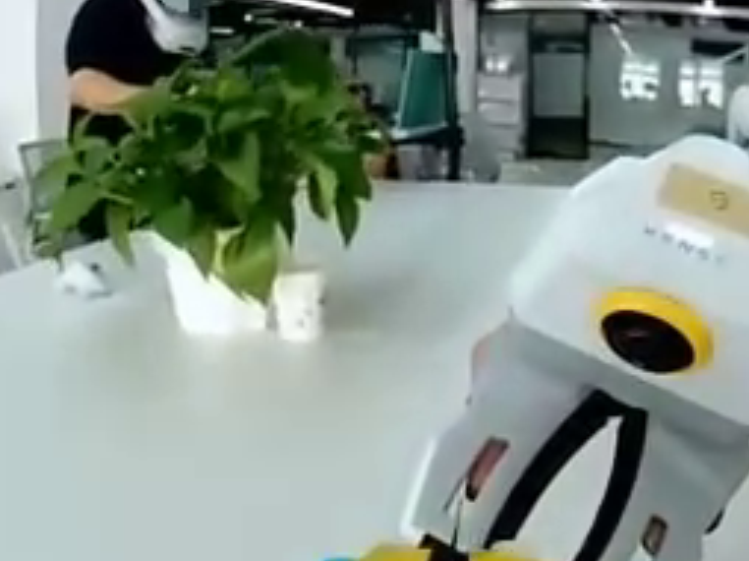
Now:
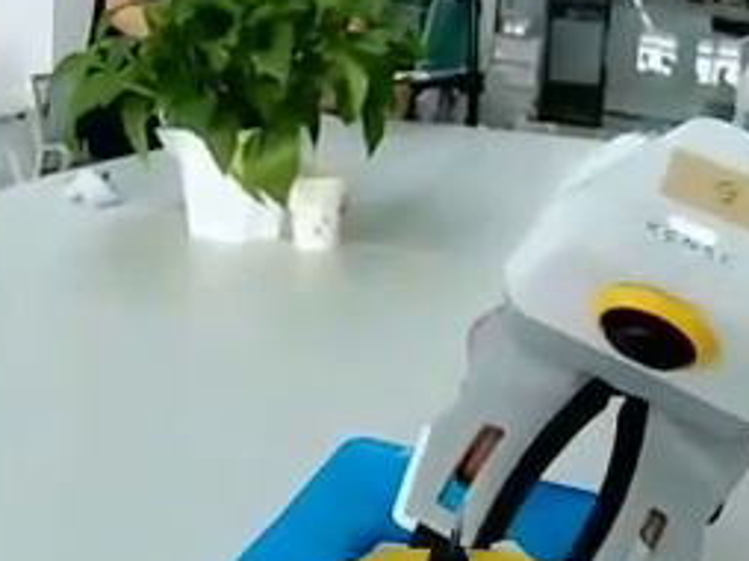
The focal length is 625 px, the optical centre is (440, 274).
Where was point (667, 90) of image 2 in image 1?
[653, 115]
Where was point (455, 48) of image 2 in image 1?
[433, 105]
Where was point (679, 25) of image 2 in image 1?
[659, 50]
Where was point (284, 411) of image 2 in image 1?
[274, 516]
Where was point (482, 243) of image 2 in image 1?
[461, 320]
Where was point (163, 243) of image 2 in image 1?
[155, 336]
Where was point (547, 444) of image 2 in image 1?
moved
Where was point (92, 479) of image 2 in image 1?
out of view
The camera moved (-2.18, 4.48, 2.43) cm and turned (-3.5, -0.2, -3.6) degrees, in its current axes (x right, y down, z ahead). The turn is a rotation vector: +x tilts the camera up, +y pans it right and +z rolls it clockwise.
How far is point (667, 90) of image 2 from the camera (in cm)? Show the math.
Same point in image 1: (653, 115)
Lens distortion: too large to triangulate
Estimated depth: about 473.8 cm
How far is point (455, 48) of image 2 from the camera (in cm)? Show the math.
Same point in image 1: (433, 105)
Lens distortion: too large to triangulate
Estimated depth: about 172.7 cm
